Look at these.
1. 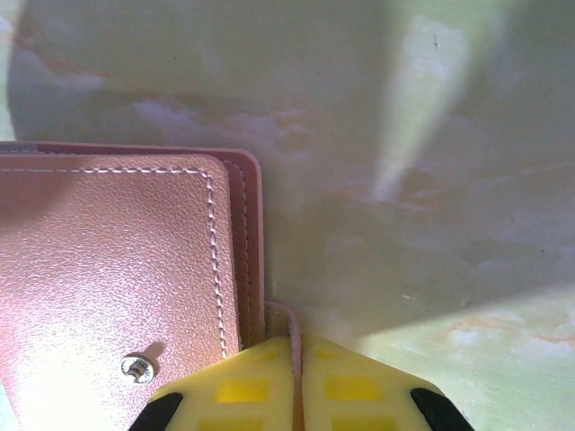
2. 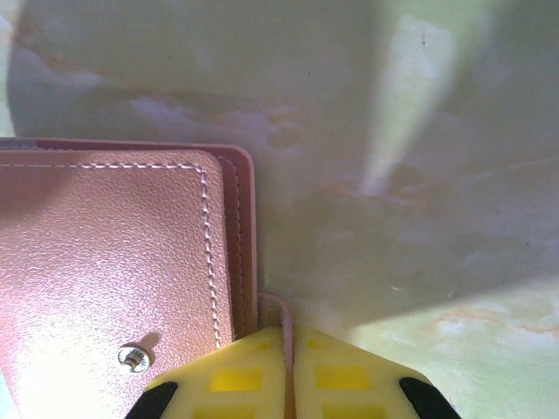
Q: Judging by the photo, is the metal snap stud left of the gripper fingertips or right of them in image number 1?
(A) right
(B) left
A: (B)
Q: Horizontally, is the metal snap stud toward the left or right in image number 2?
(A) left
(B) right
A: (A)
